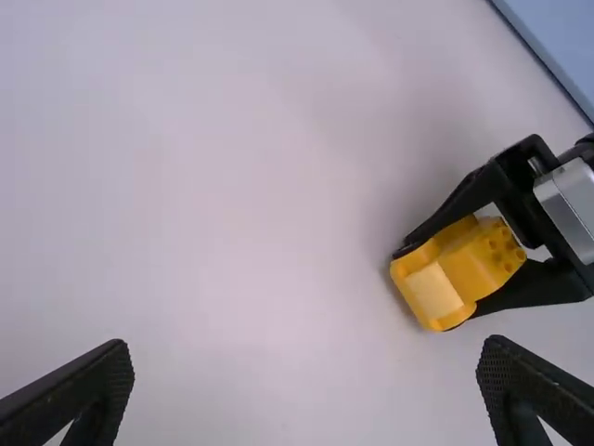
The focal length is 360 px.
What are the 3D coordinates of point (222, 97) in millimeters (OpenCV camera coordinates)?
(-57, -90, 251)

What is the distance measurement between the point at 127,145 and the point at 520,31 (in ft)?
1.519

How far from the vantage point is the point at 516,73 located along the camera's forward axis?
409 millimetres

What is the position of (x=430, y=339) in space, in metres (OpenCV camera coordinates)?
(0.089, 0.080, 0.257)

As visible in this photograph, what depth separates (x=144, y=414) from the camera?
0.179 meters

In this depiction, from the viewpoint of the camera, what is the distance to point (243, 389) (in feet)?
0.654

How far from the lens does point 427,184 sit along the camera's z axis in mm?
301

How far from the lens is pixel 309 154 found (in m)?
0.264

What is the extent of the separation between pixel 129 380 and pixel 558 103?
0.515m

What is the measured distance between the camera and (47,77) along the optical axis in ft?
0.687

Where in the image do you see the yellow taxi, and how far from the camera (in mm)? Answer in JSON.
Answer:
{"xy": [459, 268], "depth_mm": 221}

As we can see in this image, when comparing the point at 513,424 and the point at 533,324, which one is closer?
the point at 513,424

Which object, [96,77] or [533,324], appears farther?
[533,324]

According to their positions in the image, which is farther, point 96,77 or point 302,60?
point 302,60

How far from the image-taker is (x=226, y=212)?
8.93 inches

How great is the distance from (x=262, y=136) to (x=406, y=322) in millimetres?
165

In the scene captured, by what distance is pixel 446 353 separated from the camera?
0.847ft

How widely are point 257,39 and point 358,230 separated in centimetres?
16.7
